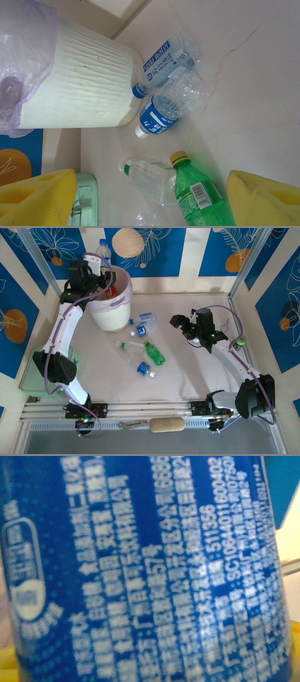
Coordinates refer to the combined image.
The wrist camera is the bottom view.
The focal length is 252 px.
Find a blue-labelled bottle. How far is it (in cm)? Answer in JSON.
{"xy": [142, 563], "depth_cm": 4.9}
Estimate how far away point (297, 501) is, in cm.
52.7
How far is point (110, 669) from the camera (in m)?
0.048
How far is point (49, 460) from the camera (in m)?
0.049
